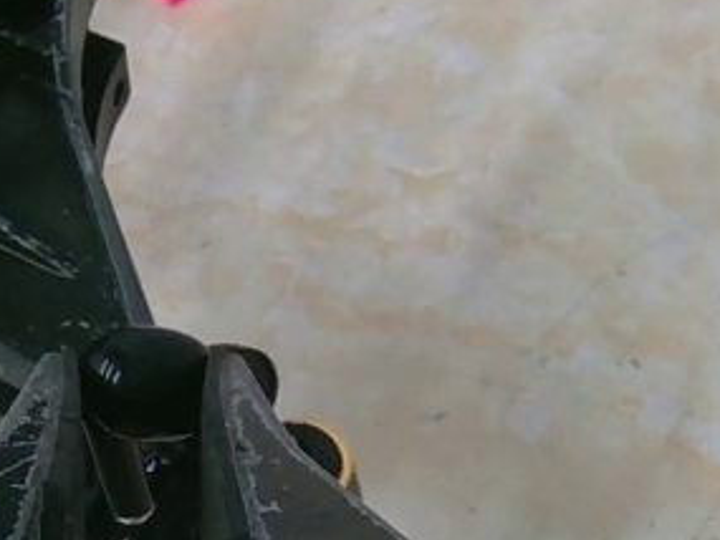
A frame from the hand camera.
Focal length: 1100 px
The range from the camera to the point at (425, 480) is 14.5 in.
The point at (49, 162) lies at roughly 8.4 in from the camera.
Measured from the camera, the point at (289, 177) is 17.3 in away.
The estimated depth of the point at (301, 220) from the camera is 16.9 in.
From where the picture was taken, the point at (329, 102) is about 17.7 in away.
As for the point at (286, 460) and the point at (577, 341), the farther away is the point at (577, 341).
